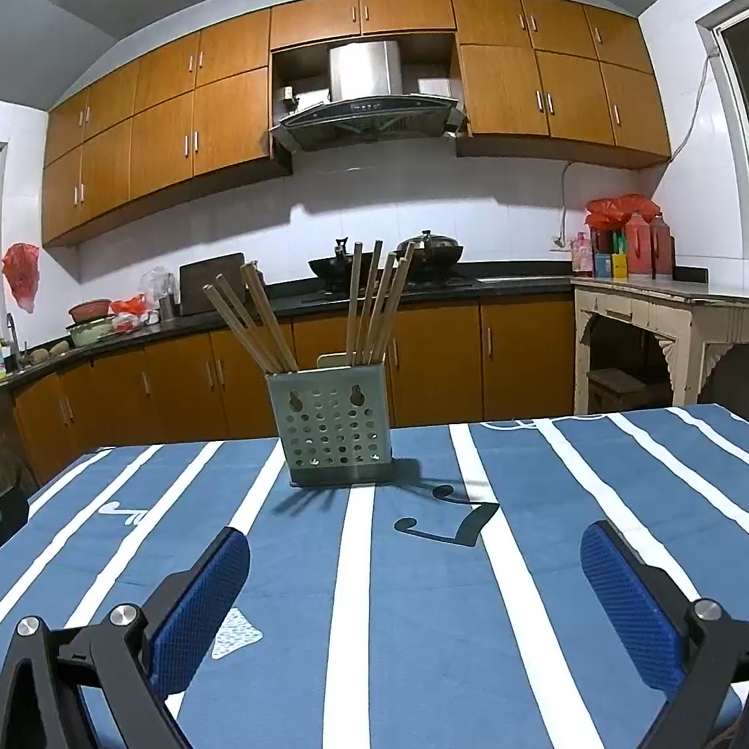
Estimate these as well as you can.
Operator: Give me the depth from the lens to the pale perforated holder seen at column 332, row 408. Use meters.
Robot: 0.430 m.
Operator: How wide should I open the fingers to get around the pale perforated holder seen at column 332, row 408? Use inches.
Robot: 5.1 in.
